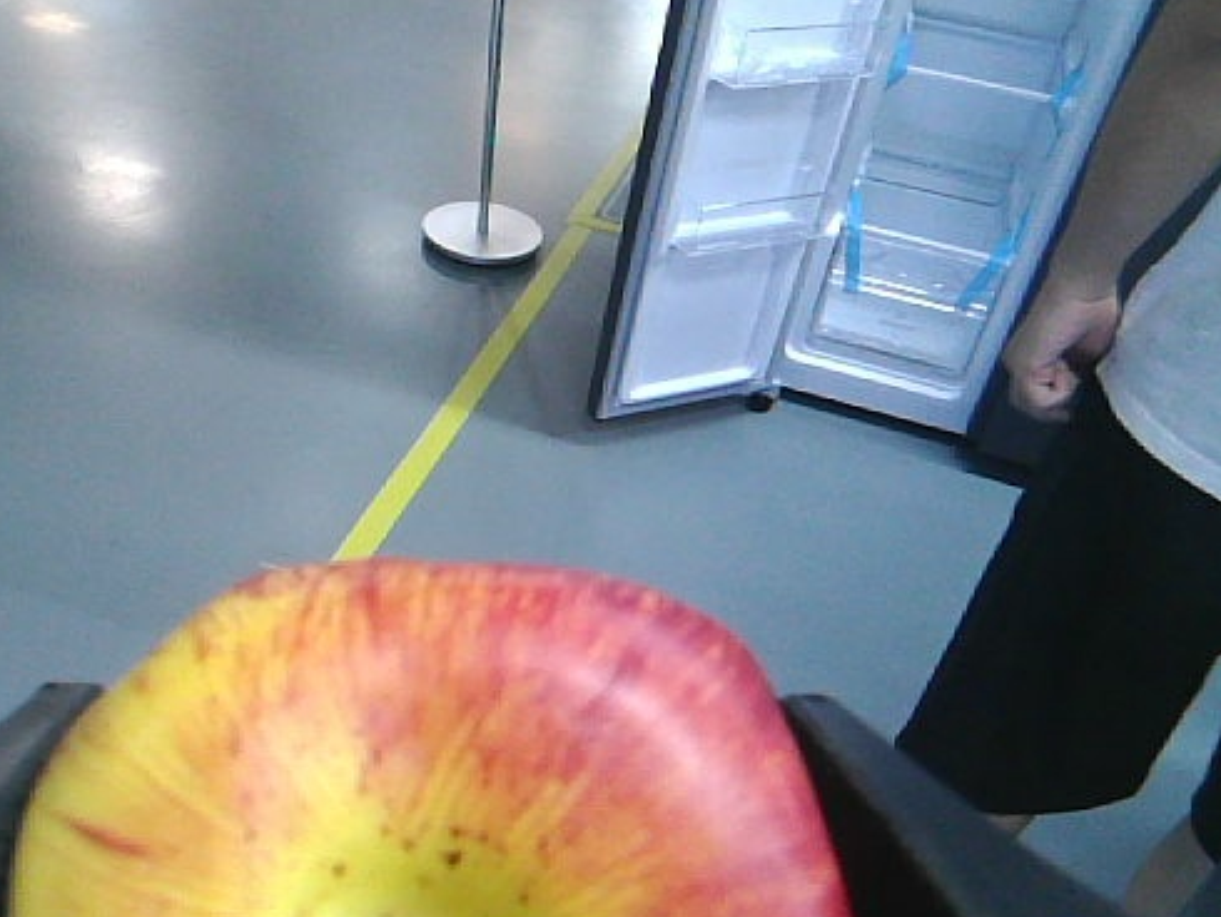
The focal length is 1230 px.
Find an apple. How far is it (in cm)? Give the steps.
Location: (417, 836)
Opposite edges: (21, 834), (826, 834)
Size in the image = 826 - 21 = 805 px
Real size ≈ 6.0 cm
Distance = focal length * real size / size in the image = 1230 * 6.0 / 805 = 9.2 cm
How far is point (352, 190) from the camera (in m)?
2.97
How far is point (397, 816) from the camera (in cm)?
9.0
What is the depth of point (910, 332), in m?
2.29
